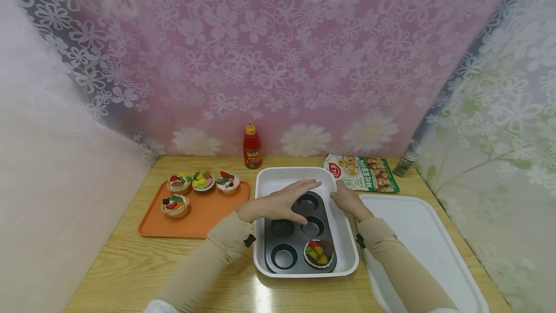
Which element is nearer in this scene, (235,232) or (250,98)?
(235,232)

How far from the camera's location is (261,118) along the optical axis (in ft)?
2.180

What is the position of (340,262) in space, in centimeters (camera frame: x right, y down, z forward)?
(17.4, 29.9, 53.3)

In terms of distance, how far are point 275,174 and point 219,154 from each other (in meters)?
0.266

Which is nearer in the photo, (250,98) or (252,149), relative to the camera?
(250,98)

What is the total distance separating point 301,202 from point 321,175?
12.8 cm

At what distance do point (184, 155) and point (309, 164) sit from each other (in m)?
0.500

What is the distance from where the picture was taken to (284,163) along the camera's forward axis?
803 mm

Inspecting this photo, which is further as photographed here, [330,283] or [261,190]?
[261,190]

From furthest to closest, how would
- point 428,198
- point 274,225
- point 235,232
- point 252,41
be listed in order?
point 428,198, point 274,225, point 252,41, point 235,232

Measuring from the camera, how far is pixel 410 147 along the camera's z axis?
79.2 centimetres

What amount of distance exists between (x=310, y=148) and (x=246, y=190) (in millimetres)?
300

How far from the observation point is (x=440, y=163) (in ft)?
2.240

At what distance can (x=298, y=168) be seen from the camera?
71.1 cm

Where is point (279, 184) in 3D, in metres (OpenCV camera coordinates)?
(0.025, 0.104, 0.702)

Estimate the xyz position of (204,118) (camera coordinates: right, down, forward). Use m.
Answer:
(-0.218, -0.135, 0.666)

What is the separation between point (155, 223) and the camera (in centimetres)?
62.0

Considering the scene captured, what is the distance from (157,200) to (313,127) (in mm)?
576

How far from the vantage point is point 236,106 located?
62.3 centimetres

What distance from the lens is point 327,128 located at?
2.323ft

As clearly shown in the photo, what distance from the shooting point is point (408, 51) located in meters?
0.520

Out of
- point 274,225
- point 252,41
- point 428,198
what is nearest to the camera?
point 252,41

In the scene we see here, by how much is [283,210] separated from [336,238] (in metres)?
0.224
